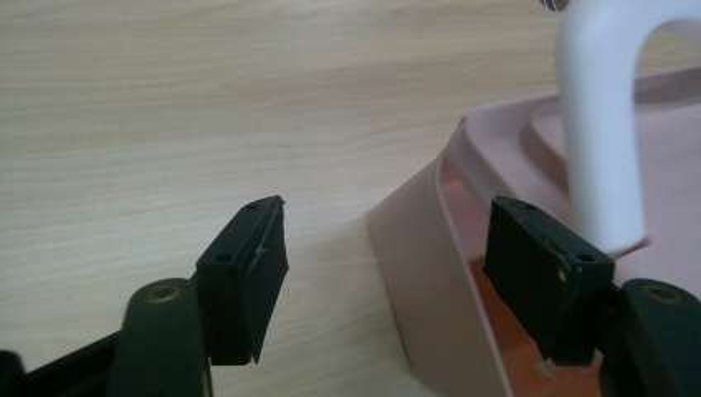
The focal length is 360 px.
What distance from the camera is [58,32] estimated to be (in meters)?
0.260

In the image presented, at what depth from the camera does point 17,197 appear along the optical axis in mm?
232

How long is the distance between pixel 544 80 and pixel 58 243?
1.456 feet

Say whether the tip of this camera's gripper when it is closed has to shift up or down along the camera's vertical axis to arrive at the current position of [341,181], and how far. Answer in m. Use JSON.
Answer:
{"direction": "up", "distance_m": 0.022}

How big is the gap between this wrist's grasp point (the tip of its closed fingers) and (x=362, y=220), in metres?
0.175

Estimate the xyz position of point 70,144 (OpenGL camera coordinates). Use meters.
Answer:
(-0.194, 0.037, -0.246)

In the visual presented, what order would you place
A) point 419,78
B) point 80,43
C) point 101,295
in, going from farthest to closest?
point 419,78 > point 80,43 > point 101,295

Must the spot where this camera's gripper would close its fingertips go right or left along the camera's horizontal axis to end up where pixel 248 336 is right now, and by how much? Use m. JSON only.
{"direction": "left", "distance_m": 0.030}

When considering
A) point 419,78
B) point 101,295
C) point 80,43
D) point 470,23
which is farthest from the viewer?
point 470,23

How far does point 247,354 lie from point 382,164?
0.799 ft

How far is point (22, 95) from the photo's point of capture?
0.245m

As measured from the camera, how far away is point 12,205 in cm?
23.0

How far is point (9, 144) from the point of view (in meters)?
0.237

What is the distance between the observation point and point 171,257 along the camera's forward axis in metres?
0.247

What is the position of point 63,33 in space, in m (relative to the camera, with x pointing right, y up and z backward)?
(-0.210, 0.121, -0.261)

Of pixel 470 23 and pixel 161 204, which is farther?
pixel 470 23

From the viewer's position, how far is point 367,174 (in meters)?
0.299

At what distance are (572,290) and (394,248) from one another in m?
0.182

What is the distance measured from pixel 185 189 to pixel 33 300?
0.111 metres

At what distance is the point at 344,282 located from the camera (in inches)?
10.78

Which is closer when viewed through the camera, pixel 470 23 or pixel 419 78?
pixel 419 78

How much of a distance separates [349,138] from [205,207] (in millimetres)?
126

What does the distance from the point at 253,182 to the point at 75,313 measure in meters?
0.140

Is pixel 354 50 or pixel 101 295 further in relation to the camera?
pixel 354 50

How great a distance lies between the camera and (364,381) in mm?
262

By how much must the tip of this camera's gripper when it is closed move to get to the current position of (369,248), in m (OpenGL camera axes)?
(0.005, -0.032, -0.171)

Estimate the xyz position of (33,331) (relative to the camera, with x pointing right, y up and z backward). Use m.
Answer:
(-0.194, -0.081, -0.219)
